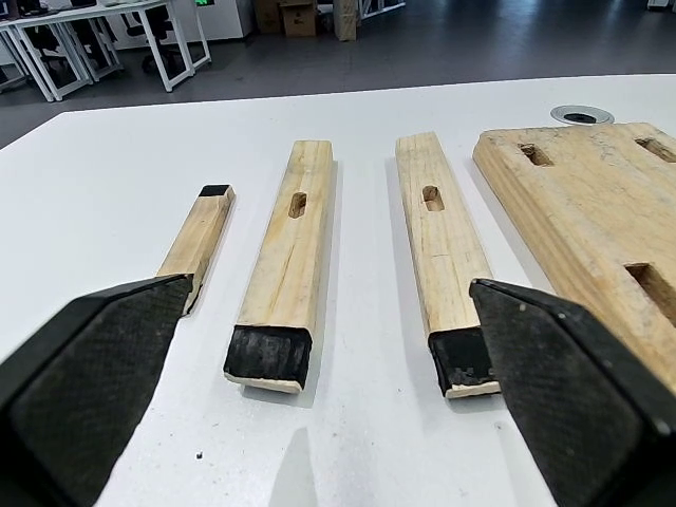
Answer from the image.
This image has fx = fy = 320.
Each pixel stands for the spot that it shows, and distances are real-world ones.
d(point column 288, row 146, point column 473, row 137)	7.4 inches
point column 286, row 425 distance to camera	5.4 inches
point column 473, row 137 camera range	12.5 inches
